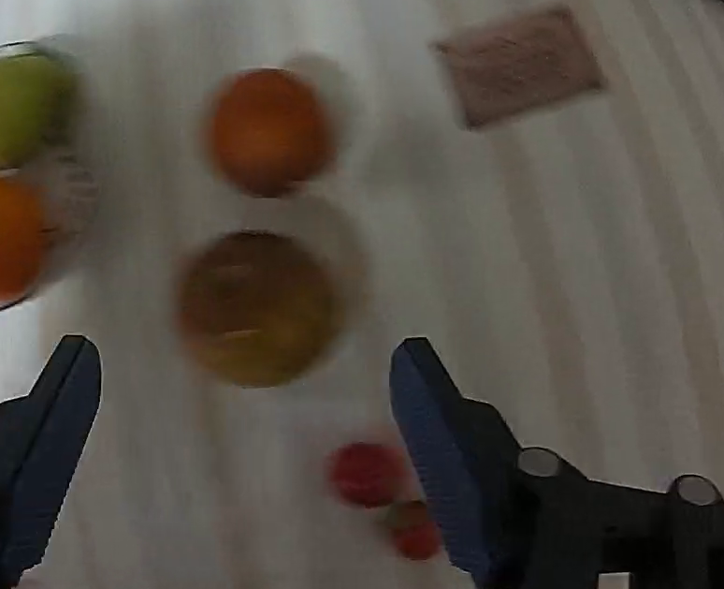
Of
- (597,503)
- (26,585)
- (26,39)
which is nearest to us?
(597,503)

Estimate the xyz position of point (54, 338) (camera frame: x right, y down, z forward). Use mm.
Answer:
(-159, 28, 274)

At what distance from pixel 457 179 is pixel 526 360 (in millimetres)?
84

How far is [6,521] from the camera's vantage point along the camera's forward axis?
0.065m

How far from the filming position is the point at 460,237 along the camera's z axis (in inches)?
9.87

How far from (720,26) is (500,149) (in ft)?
0.484

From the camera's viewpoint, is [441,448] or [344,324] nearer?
[441,448]

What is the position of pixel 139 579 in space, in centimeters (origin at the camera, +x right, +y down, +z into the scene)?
(-10.4, 15.1, 25.7)

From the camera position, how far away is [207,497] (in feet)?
0.841

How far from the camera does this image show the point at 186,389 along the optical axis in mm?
262

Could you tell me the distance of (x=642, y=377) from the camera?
0.770 feet

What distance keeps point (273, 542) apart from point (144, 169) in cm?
19.6

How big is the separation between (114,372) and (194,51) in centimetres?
17.2

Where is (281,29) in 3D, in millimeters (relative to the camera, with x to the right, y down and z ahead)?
(-38, -134, 270)

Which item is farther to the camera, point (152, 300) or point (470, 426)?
point (152, 300)

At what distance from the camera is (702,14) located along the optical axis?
0.239 metres

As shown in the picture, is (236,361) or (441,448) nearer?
(441,448)

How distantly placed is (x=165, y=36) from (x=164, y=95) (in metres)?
0.038

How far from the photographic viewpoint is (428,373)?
0.353ft

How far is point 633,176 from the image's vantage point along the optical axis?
241 mm

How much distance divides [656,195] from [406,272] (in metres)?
0.122

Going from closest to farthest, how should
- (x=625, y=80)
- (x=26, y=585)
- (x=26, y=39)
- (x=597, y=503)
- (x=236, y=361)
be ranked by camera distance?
(x=597, y=503) → (x=236, y=361) → (x=625, y=80) → (x=26, y=585) → (x=26, y=39)

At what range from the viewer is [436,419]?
0.098m
